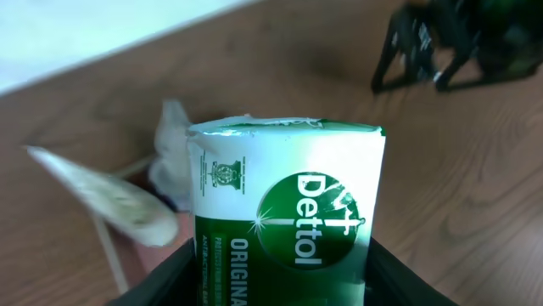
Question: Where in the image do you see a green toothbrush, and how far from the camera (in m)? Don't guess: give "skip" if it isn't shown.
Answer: skip

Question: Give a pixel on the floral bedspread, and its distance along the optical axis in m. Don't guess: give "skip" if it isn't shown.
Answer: skip

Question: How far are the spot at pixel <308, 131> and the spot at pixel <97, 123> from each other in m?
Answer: 0.427 m

